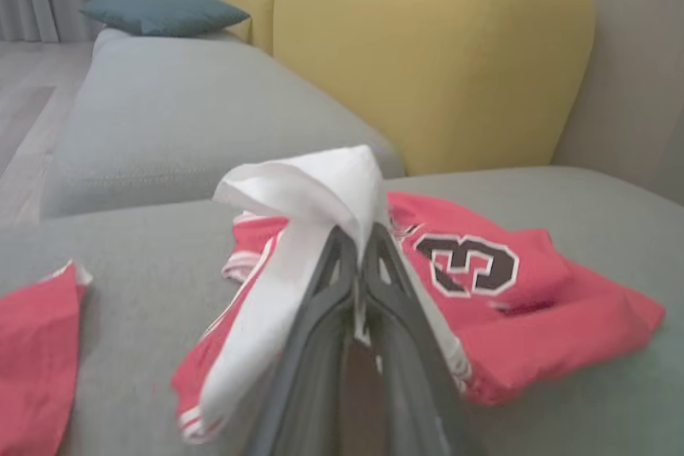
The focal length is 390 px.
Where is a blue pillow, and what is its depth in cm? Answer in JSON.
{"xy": [172, 12], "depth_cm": 143.7}
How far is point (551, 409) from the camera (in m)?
0.227
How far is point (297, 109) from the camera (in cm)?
76.8
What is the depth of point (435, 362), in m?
0.068
